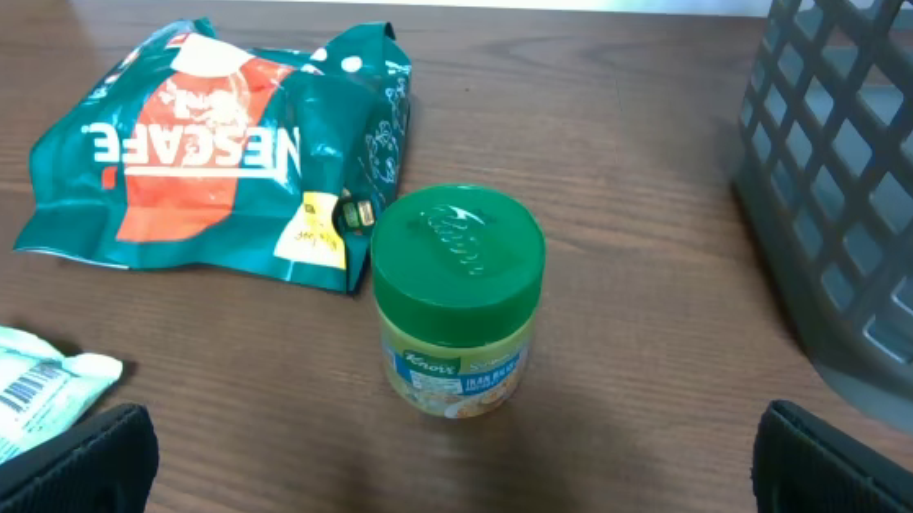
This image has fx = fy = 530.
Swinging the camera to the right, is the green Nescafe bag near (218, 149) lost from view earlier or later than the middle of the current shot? earlier
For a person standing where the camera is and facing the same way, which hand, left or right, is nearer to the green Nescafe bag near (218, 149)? left
